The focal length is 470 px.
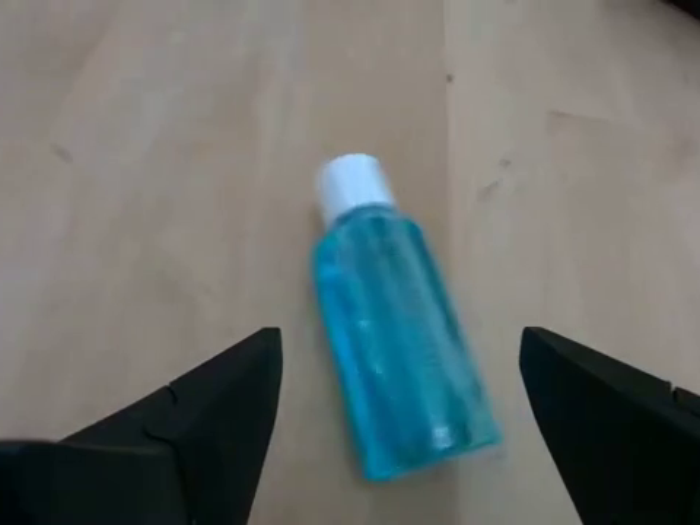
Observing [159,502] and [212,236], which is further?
[212,236]

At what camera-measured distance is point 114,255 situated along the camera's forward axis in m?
0.14

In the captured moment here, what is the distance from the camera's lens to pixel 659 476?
0.06 m

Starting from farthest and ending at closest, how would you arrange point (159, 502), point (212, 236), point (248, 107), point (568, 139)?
point (568, 139) > point (248, 107) > point (212, 236) > point (159, 502)

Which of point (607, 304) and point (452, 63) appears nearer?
point (607, 304)

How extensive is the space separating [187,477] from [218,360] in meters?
0.03

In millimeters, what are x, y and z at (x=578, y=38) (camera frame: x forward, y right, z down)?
(244, 120, -118)

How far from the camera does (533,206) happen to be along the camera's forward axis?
17.7 centimetres

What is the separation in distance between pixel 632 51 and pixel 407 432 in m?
0.24

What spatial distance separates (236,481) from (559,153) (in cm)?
17.9

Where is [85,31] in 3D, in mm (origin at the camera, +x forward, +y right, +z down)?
(182, -103, -90)

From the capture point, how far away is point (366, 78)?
0.650 ft

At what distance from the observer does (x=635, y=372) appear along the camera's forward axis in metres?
0.08

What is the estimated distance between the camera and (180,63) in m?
0.18

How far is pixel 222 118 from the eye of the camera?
0.564 feet

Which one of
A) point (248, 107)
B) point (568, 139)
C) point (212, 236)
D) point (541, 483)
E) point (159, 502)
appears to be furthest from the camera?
point (568, 139)

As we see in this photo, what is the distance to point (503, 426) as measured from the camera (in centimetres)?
13.2

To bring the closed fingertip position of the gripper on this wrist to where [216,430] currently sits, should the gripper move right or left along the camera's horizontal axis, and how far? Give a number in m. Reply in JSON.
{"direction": "left", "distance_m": 0.031}

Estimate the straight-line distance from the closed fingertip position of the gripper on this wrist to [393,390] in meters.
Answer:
0.02

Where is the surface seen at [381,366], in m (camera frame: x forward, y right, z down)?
(0.122, 0.008, 0.027)

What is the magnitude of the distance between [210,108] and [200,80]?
15mm

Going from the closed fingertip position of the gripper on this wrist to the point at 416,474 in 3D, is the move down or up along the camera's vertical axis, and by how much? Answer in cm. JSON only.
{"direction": "down", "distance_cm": 3.6}

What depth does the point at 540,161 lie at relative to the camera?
0.626 ft

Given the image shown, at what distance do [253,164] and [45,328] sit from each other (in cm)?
8.1

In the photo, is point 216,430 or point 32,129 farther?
point 32,129

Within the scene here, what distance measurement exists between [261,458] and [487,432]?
0.06 m

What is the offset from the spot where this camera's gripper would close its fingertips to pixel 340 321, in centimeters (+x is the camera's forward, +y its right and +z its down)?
(2.2, -1.4, -0.2)
